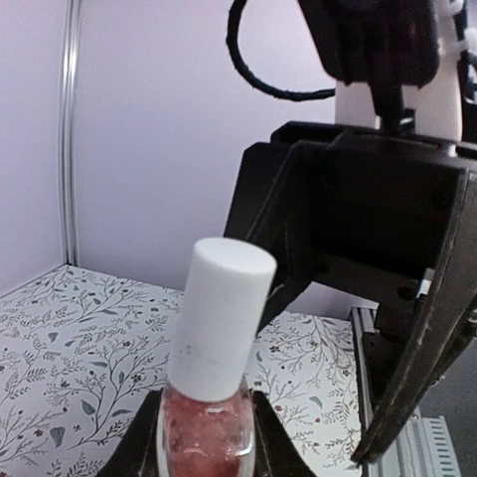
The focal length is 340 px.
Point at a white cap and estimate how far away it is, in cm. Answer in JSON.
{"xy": [231, 275], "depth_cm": 5.8}
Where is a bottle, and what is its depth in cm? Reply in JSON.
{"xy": [206, 412], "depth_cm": 6.3}
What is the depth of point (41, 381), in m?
0.421
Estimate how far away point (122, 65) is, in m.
0.712
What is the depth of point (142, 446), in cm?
6.0
